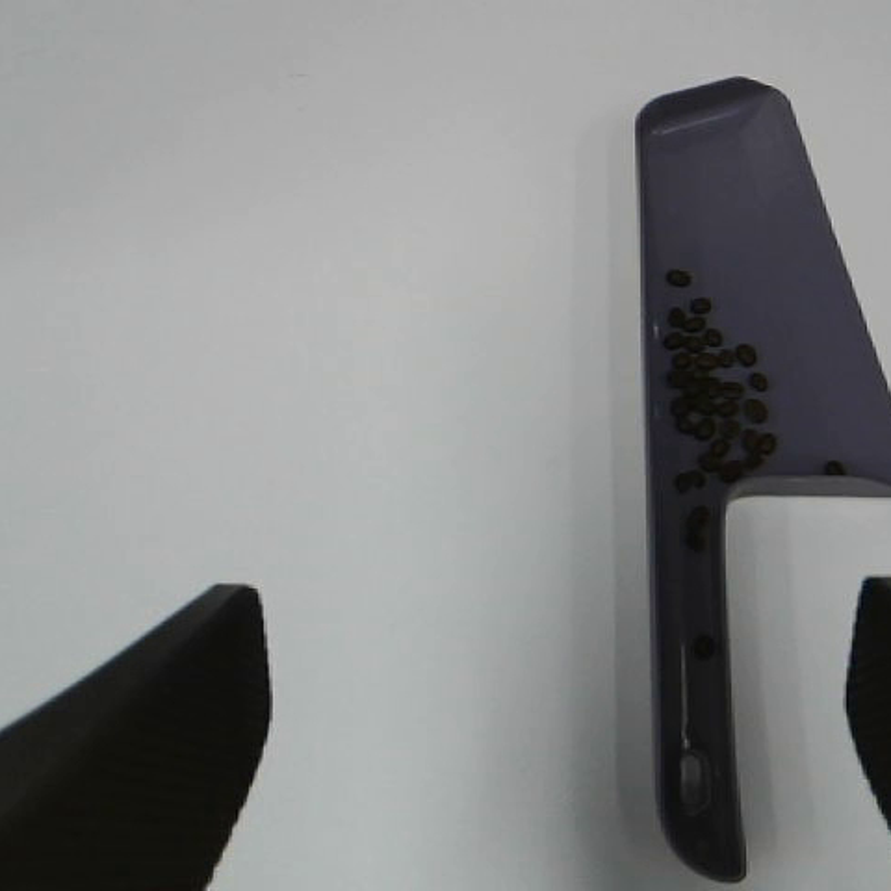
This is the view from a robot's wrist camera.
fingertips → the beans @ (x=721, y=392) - 31.3 centimetres
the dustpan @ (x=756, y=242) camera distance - 45.9 centimetres
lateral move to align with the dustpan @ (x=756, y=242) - 10.5 centimetres to the right
